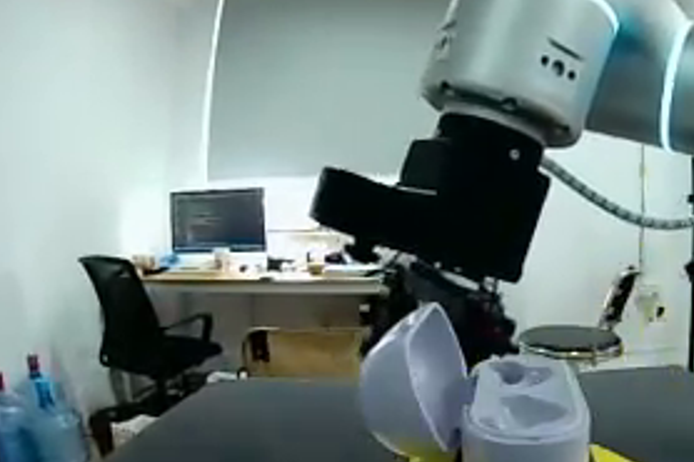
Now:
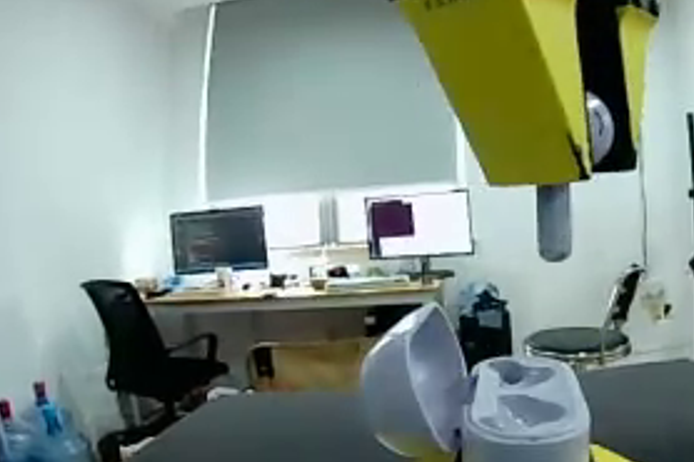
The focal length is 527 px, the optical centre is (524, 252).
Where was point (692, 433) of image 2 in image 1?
[686, 438]
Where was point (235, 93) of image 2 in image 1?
[242, 74]
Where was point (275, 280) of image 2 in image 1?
[273, 264]
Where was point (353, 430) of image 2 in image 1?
[352, 424]
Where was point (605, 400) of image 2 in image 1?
[603, 402]
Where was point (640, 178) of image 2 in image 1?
[640, 181]
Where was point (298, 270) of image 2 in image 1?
[295, 255]
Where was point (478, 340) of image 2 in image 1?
[475, 338]
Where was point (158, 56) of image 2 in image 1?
[166, 34]
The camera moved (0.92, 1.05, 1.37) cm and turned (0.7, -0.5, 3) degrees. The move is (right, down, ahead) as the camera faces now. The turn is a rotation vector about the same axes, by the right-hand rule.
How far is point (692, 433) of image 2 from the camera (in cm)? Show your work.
Match in image 1: (686, 438)
Lens distortion: too large to triangulate
Depth by eye ≈ 46.1 cm
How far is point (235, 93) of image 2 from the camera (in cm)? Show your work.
Match in image 1: (242, 74)
Lens distortion: too large to triangulate
Depth by eye ≈ 267.7 cm
